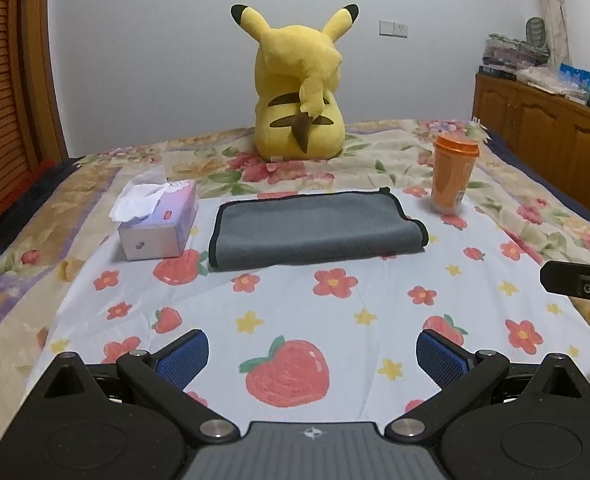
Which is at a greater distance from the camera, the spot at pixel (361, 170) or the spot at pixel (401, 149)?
the spot at pixel (401, 149)

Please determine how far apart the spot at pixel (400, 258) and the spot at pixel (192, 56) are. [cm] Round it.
159 cm

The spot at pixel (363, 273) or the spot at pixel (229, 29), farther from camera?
the spot at pixel (229, 29)

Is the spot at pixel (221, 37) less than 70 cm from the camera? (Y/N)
N

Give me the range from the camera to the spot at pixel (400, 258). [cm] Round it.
42 cm

